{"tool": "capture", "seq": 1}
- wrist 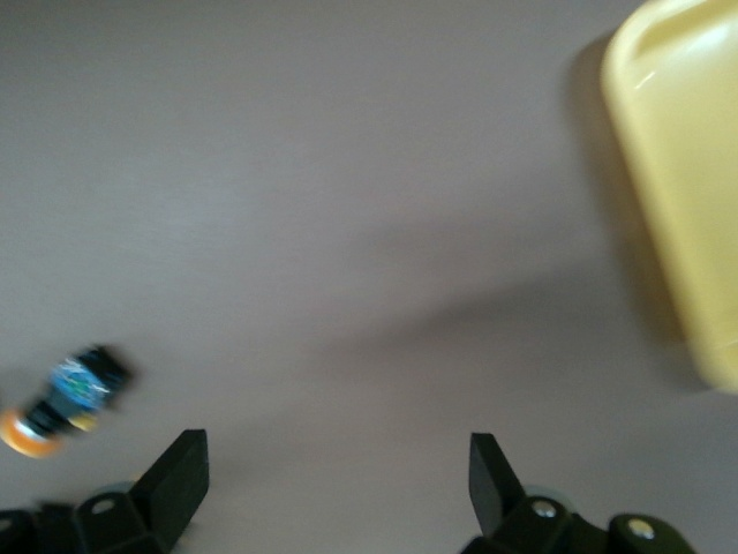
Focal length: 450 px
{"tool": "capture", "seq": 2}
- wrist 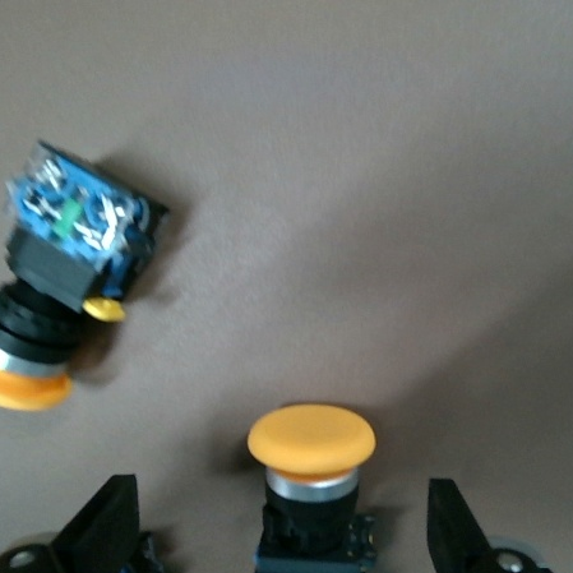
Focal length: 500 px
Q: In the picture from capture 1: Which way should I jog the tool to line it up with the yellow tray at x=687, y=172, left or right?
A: right
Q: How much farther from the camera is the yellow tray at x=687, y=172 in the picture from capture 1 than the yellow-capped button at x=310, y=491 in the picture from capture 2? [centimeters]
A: 16.1 cm
